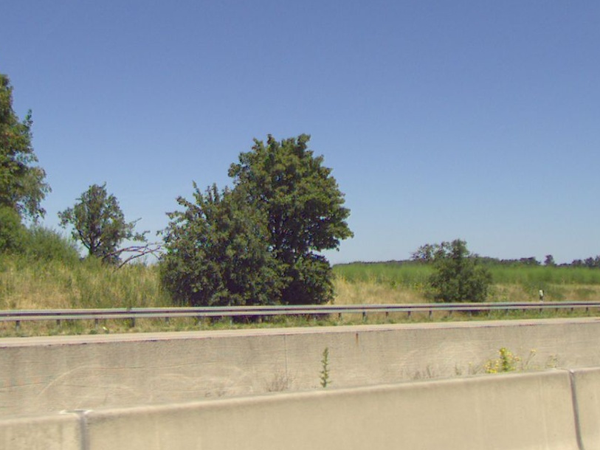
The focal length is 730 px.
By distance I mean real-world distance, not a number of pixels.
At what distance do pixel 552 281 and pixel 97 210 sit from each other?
1502 inches

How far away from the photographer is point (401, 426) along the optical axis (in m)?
4.07

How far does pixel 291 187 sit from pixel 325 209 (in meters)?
2.91

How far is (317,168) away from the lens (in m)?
36.4

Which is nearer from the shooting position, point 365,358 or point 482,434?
point 482,434

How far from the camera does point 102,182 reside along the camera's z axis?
221ft

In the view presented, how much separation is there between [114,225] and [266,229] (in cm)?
3292

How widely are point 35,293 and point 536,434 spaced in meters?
24.8

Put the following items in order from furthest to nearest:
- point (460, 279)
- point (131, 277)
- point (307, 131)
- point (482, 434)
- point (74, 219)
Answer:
point (74, 219)
point (460, 279)
point (307, 131)
point (131, 277)
point (482, 434)

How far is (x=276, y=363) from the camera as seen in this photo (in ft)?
20.9

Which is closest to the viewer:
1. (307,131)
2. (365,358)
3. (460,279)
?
(365,358)

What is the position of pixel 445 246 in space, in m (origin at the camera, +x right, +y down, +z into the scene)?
(8.28, 1.22, 44.60)

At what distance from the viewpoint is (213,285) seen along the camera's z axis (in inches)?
1225

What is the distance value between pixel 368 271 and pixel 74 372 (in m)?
44.5

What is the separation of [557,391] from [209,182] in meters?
29.0

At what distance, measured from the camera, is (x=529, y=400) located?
4.88m

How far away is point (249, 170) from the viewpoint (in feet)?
120

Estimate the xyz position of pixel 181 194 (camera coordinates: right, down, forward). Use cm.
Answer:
(-548, -138, 3324)

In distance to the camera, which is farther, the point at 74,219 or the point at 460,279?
the point at 74,219

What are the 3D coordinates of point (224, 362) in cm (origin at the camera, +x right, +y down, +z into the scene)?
(-64, 112, 608)

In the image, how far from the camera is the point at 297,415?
3.64 meters

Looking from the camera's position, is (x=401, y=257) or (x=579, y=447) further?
(x=401, y=257)

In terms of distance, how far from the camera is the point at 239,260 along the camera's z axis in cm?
3205
